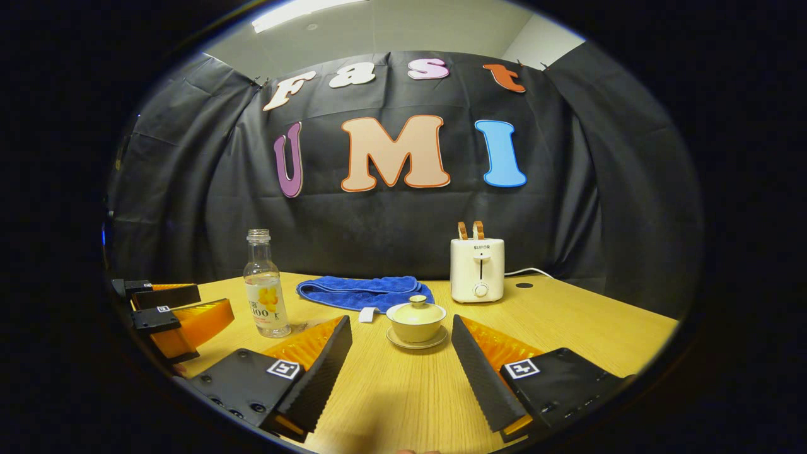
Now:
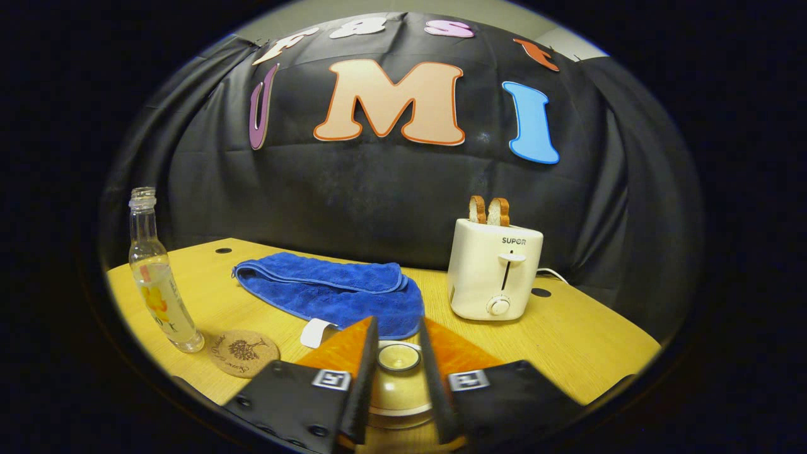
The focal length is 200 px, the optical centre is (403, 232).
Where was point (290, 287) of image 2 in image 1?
[342, 294]
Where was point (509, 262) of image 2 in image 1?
[481, 260]
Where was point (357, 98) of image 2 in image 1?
[368, 155]
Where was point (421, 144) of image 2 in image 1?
[419, 188]
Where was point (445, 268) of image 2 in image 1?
[448, 276]
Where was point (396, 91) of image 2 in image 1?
[396, 147]
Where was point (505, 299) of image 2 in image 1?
[483, 285]
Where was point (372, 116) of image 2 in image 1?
[382, 170]
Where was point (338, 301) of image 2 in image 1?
[376, 299]
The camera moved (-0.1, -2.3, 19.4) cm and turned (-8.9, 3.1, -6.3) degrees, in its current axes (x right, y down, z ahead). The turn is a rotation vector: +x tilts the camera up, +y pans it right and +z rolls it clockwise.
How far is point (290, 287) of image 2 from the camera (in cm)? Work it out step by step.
Same point in image 1: (342, 294)
Lens distortion: too large to triangulate
Depth ~ 30.8 cm
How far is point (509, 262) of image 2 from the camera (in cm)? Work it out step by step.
Same point in image 1: (481, 260)
Lens distortion: too large to triangulate
Depth ~ 26.0 cm
